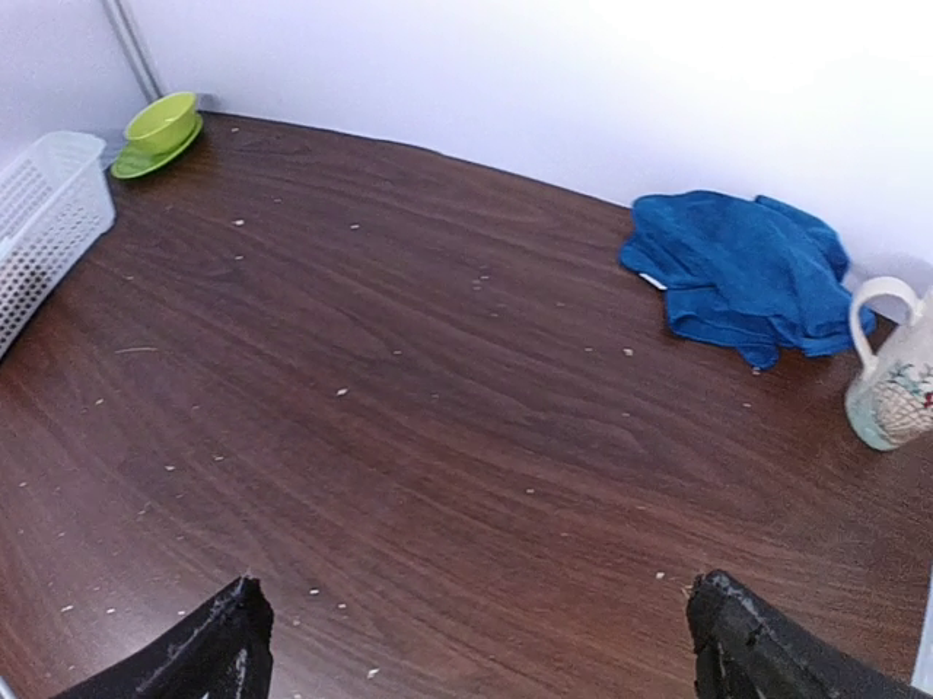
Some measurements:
<question>If the goal is to get the white patterned mug nearer the photo's vertical midline, should I tap its right or left side?</question>
<answer>right</answer>
<question>Should a hand pushing the white patterned mug toward the gripper rest on its left side, camera's view?</question>
<answer>no</answer>
<question>Is the towel @ [750, 270]'s pixel x-coordinate less than half the image width?</question>
<answer>no</answer>
